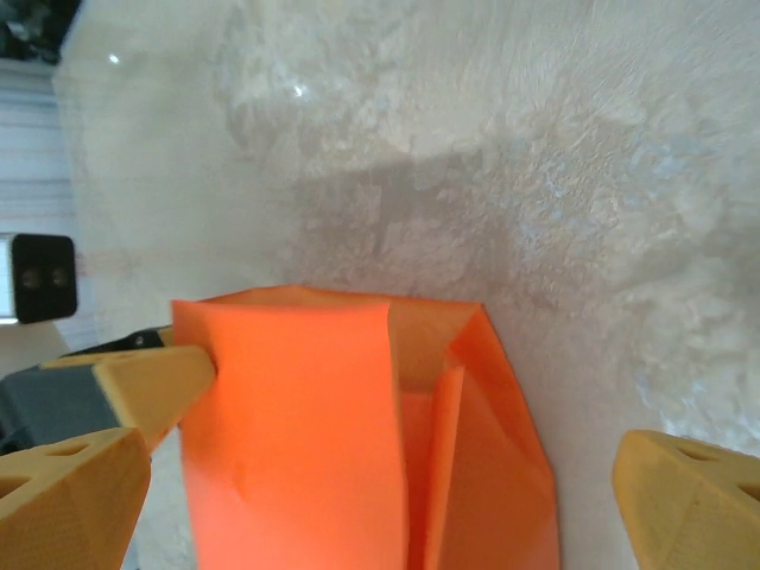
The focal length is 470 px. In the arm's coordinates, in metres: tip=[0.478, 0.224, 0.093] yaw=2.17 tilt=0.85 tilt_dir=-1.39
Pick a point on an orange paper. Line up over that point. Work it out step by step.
Orange paper: at (360, 438)
Where the gripper would land: (559, 362)
Offset right in the image ≈ -0.029 m
Offset up in the image ≈ -0.015 m
Image right, in the arm's axes = (cos(yaw), sin(yaw)) = (cos(2.17), sin(2.17)) = (-0.564, 0.826)
Image up, in the arm's axes = (-sin(yaw), cos(yaw)) = (-0.826, -0.564)
Move = offset right * image right + offset up * image up = -0.029 * (-0.564, 0.826) + (-0.015) * (-0.826, -0.564) = (0.029, -0.015) m
New position = tip + move = (0.478, 0.224) + (0.029, -0.015) = (0.507, 0.209) m
Distance to move = sqrt(0.029^2 + (-0.015)^2) = 0.033 m
Lined up before moving (within 0.02 m)? 0.033 >= 0.02, so no
